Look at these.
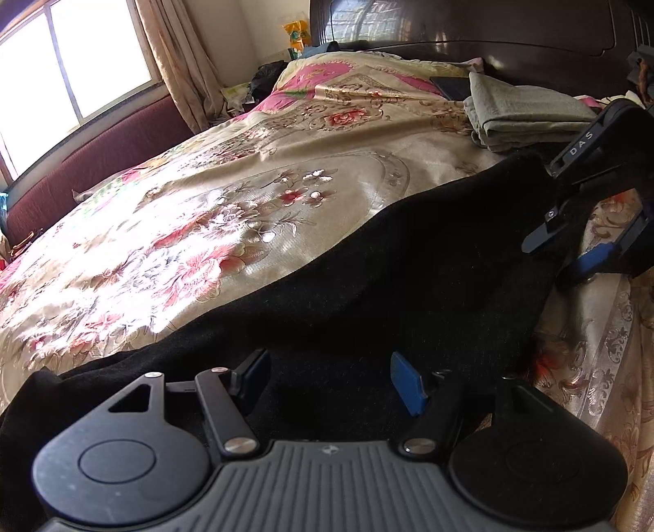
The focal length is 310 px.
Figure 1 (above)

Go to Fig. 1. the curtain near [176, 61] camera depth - 149.9 cm
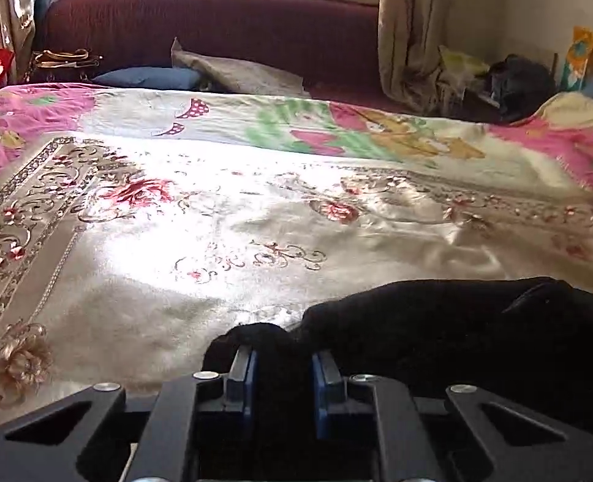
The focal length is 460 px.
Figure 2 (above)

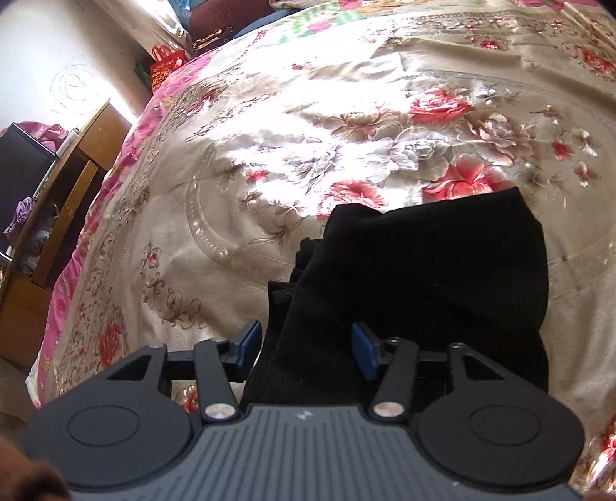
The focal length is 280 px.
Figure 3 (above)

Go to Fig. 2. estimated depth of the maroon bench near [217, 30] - 186.5 cm
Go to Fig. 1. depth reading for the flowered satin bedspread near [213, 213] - 40.3 cm
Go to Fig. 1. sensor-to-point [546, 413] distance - 6.3 cm
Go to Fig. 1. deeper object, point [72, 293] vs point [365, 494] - Point [72, 293]
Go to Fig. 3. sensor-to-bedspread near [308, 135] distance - 39.9 cm
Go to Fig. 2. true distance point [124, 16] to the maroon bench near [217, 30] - 43.1 cm
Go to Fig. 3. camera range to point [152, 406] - 5.2 cm
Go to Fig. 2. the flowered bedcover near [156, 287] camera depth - 40.3 cm
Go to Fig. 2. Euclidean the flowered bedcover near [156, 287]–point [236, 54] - 175.5 cm
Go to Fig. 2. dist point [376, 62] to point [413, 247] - 172.0 cm
